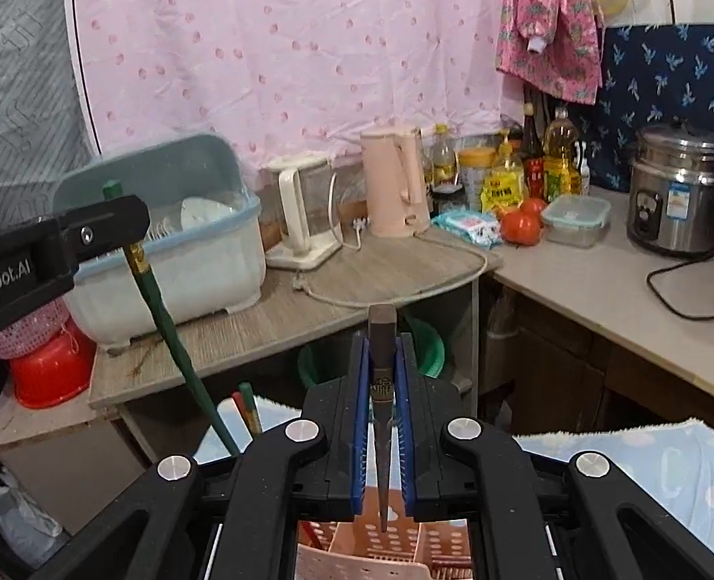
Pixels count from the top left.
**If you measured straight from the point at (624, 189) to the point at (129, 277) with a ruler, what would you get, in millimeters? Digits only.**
1328

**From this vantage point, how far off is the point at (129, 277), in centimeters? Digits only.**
60.8

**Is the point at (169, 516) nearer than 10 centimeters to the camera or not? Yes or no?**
yes

